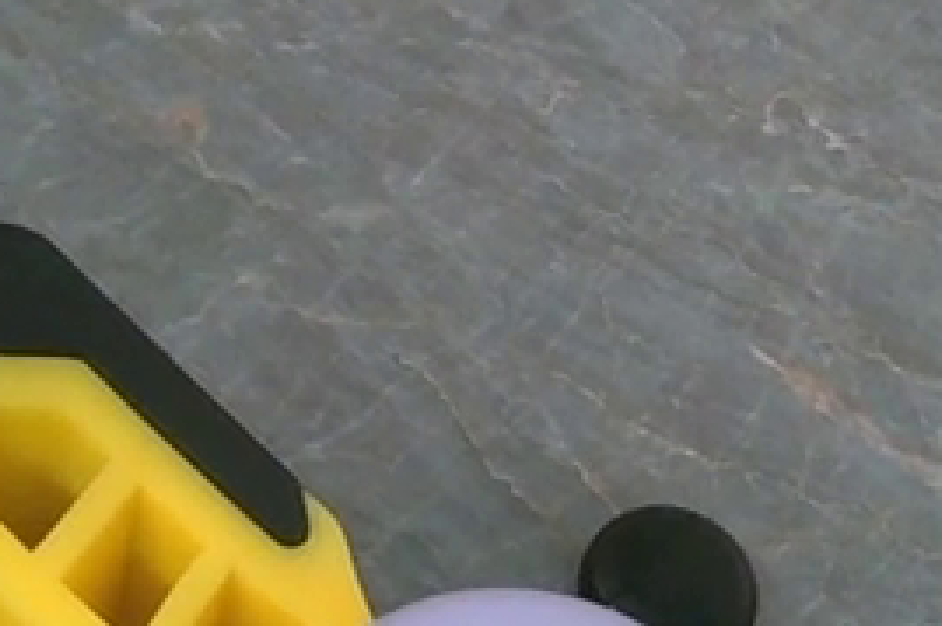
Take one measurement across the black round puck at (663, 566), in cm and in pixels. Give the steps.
True size ≈ 4.7 cm
Edges: (600, 532), (753, 616)
Size in the image = √((753 - 600)² + (616 - 532)²) = 175 px
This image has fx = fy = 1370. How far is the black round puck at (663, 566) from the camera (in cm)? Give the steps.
Distance from the camera = focal length × true size / size in the image = 1370 × 4.7 / 175 = 36.8 cm
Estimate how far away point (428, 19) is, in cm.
55.6
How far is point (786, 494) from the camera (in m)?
0.417
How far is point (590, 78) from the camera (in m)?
0.542
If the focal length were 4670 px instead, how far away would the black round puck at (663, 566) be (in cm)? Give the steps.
Distance from the camera = focal length × true size / size in the image = 4670 × 4.7 / 175 = 125.4 cm
